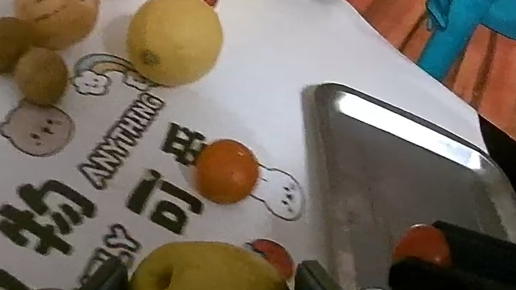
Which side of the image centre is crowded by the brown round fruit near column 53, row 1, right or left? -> Left
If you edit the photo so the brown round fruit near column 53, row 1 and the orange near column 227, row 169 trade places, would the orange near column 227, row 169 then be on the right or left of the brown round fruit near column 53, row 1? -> Left
